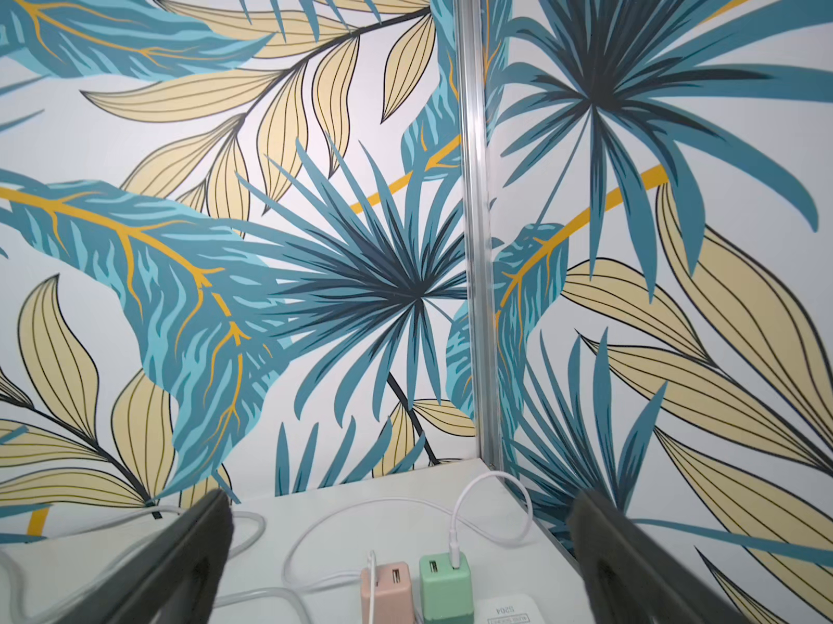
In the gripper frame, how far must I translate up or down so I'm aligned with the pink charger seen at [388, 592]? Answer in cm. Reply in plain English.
In gripper coordinates, the vertical delta from the gripper's pointing axis to the pink charger seen at [388, 592] is 22.0 centimetres down.
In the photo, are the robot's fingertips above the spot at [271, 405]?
No.
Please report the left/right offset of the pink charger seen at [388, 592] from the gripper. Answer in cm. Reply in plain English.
To be in line with the pink charger seen at [388, 592], the fingertips should slide 1.0 centimetres left.
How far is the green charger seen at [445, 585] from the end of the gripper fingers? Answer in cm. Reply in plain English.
Distance from the fingertips to the green charger seen at [445, 585]: 24.7 centimetres.
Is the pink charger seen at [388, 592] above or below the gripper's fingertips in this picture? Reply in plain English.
The pink charger seen at [388, 592] appears below the gripper's fingertips in the picture.
